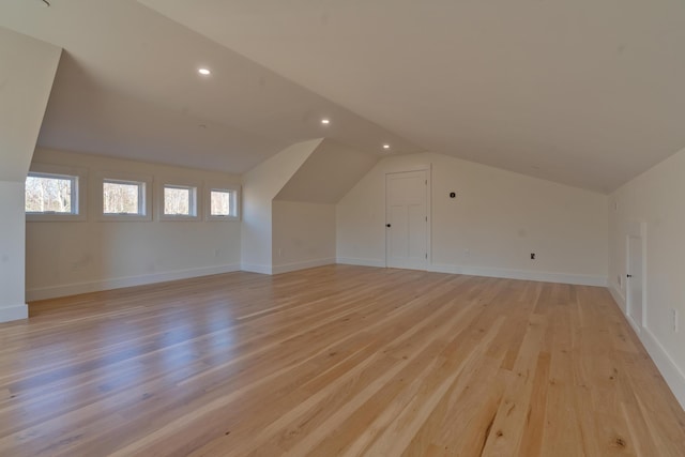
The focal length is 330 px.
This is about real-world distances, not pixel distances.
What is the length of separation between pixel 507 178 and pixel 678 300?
4.02 m

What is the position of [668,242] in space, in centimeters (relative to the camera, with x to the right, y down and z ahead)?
(208, 9, 212)

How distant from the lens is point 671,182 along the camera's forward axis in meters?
2.07

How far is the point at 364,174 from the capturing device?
730cm

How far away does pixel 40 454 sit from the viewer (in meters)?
1.43

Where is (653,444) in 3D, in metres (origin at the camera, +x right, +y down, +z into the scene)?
(1.41, 0.98, 1.50)

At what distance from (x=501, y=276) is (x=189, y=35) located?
5.55 metres

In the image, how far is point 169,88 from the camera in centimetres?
338

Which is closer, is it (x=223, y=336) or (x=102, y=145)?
(x=223, y=336)

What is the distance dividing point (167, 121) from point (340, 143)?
8.90 ft

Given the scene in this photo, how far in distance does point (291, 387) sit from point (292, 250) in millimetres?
4767

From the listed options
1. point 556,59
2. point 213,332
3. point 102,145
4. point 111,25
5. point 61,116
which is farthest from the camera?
point 102,145

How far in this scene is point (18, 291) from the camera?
3422mm

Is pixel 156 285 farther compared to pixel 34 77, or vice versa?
pixel 156 285

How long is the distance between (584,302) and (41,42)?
5.94 m

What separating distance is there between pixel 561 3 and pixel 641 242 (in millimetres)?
2662

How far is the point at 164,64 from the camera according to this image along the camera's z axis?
290cm

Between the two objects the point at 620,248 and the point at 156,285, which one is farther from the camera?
the point at 156,285

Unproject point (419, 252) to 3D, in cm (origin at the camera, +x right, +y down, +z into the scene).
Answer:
(153, 47, 663)

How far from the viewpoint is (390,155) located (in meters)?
6.88

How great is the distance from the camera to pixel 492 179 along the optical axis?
19.0ft

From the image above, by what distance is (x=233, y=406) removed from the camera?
180 centimetres

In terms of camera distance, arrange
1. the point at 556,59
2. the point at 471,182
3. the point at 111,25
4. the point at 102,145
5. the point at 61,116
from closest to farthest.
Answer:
the point at 556,59 < the point at 111,25 < the point at 61,116 < the point at 102,145 < the point at 471,182
